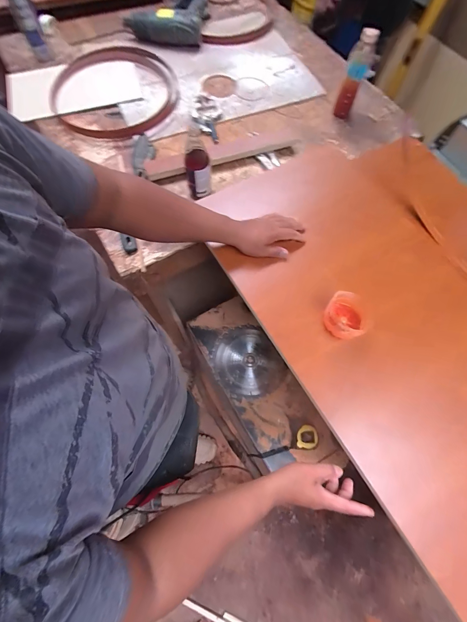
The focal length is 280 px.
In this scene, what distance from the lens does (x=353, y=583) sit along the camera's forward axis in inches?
42.15

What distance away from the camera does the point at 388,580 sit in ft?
3.530

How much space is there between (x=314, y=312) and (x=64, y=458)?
483 mm

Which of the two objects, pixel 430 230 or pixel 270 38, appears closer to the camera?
pixel 430 230

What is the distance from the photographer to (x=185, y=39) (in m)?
0.987

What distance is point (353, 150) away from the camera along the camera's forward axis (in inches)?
33.37

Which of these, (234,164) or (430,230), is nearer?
(430,230)

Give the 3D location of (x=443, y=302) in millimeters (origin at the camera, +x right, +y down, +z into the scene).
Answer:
(410, -11, 559)

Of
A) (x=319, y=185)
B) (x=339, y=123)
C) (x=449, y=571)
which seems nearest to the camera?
(x=449, y=571)

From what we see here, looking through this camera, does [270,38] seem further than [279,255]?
Yes

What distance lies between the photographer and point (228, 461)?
1.249 metres

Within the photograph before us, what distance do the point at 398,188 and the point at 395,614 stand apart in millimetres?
1540

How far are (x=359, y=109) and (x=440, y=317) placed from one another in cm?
72.6

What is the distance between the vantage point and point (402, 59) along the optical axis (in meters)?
1.534

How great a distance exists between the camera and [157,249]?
2.293 ft

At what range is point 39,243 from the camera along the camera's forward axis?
0.759 feet

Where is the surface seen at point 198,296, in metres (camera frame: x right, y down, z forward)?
(-0.174, -0.060, 1.429)

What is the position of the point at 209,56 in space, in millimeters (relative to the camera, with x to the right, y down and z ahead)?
(-81, -821, 1004)

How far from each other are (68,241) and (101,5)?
49.48 inches

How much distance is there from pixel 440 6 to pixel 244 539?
99.86 inches

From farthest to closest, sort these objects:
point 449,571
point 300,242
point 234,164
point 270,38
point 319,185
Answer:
point 270,38 > point 234,164 > point 319,185 > point 300,242 > point 449,571

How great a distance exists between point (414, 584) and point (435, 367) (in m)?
1.193

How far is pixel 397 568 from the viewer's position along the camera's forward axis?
1.101 metres
